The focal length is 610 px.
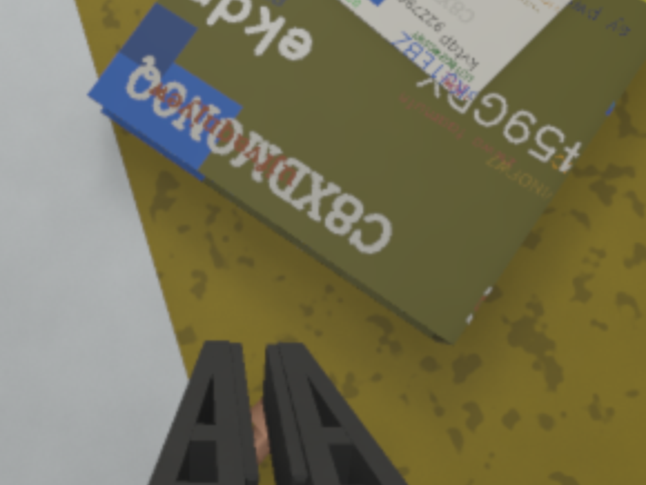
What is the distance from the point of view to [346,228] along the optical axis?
17.0 centimetres

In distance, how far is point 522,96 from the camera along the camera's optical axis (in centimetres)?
17.9

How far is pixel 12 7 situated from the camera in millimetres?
184

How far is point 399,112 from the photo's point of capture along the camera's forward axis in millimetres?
175

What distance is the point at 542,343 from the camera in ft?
0.621

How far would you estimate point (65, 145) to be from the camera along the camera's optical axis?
0.181 meters

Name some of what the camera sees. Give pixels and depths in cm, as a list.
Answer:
- book (353, 99): 17.4 cm

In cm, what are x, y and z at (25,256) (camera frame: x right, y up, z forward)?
(-9.2, -0.5, 17.6)

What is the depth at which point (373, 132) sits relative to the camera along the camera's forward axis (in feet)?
0.571

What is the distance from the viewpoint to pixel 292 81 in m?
0.173
